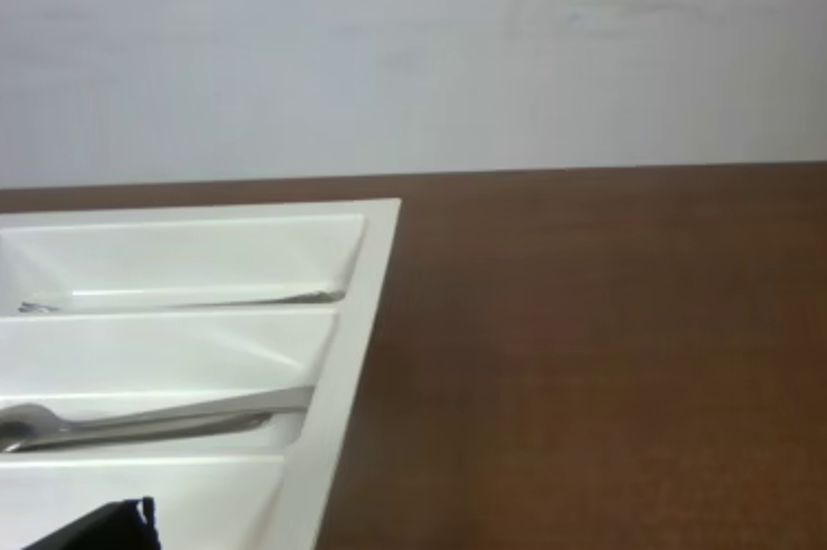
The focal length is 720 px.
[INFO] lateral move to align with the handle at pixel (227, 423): left: 139 millimetres
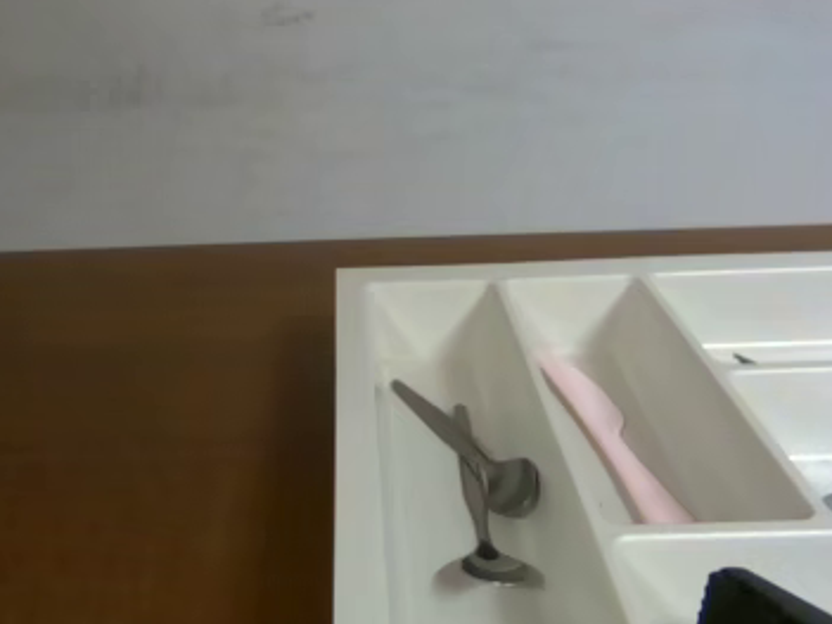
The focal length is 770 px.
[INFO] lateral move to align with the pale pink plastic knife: right: 130 millimetres
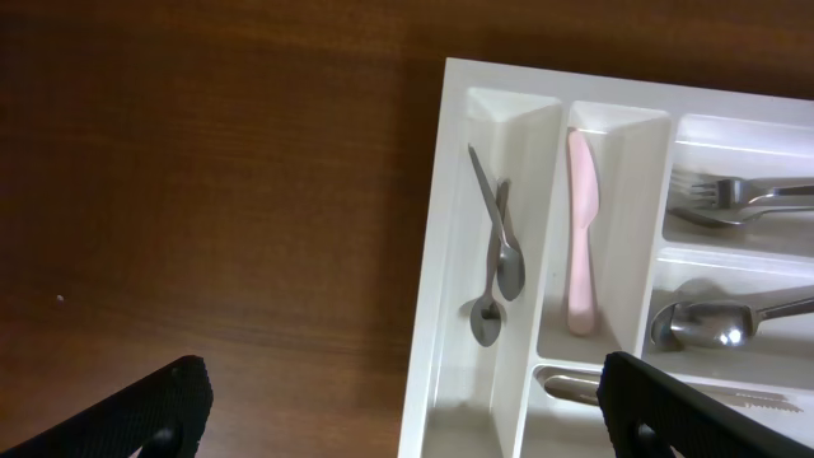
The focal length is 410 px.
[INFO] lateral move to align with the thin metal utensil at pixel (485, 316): right: 65 millimetres
